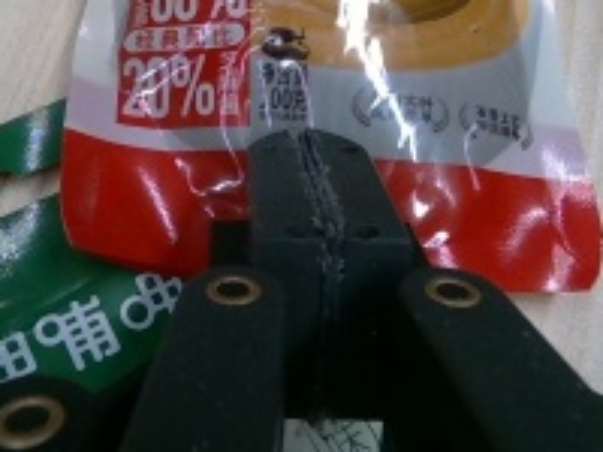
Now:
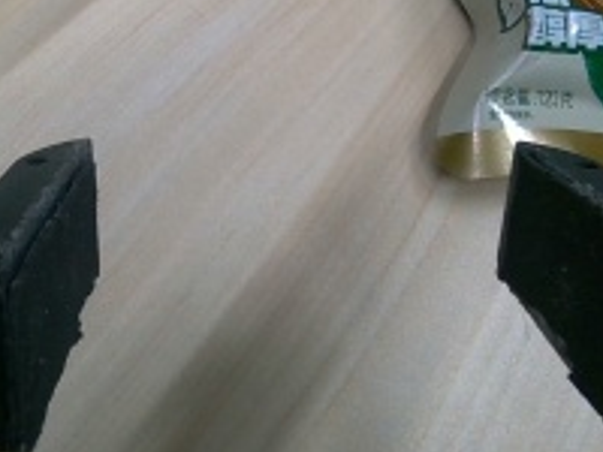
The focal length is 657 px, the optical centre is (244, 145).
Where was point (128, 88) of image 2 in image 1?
out of view
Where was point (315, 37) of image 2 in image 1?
out of view
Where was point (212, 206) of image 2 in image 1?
out of view
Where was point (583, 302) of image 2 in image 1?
on the gripper
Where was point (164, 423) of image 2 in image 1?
out of view
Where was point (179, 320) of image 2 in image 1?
out of view
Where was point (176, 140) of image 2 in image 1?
out of view
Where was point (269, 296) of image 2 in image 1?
out of view
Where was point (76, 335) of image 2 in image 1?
on the gripper
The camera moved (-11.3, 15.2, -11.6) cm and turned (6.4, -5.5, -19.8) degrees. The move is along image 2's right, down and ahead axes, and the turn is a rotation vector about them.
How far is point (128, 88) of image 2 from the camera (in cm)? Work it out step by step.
Same point in image 1: out of view, so can't triangulate
Depth ≈ 15.4 cm
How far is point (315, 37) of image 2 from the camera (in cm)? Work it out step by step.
Same point in image 1: out of view, so can't triangulate
Depth ≈ 16.7 cm
